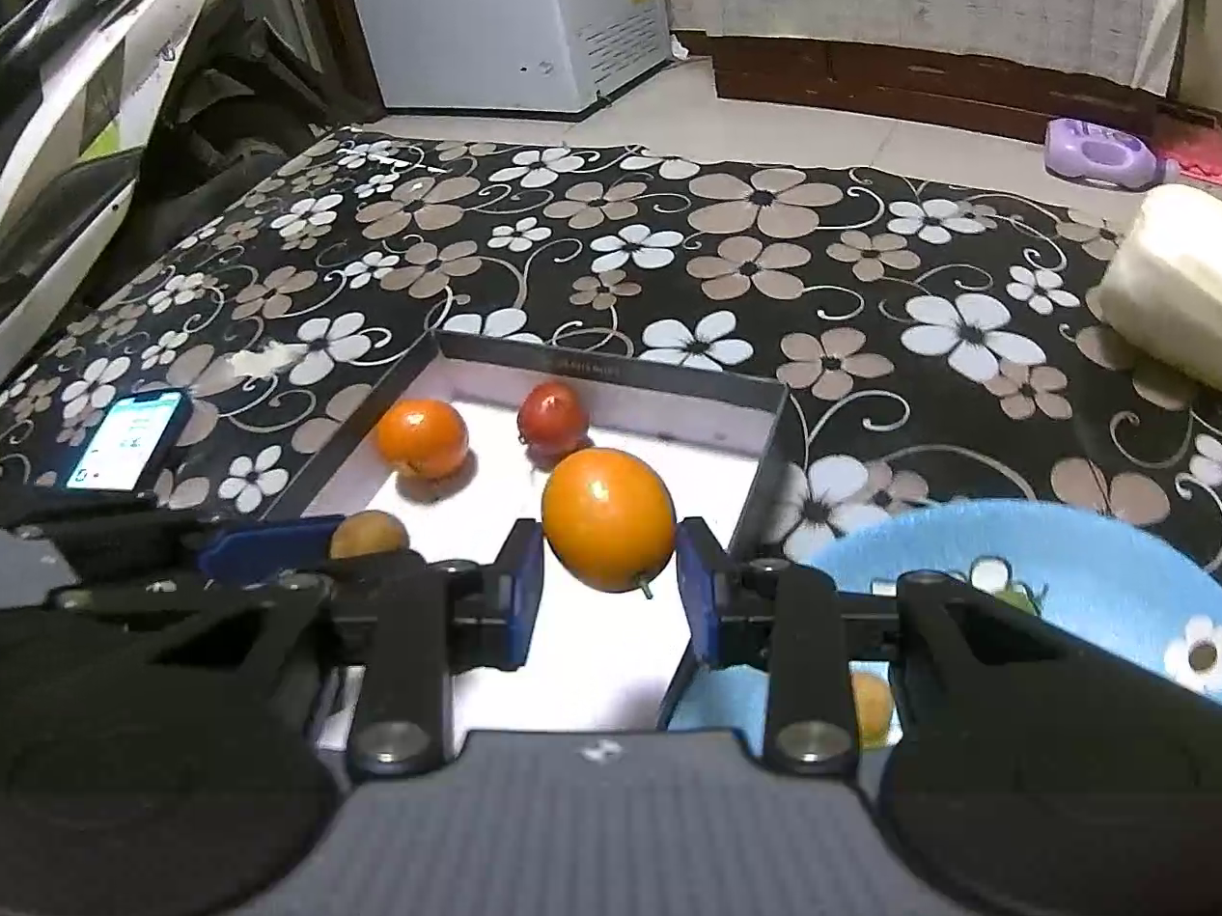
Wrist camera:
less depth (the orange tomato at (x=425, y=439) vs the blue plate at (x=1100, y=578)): the blue plate
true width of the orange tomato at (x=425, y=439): 4.1 cm
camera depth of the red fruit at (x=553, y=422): 29.9 cm
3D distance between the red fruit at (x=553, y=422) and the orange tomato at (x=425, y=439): 5.5 cm
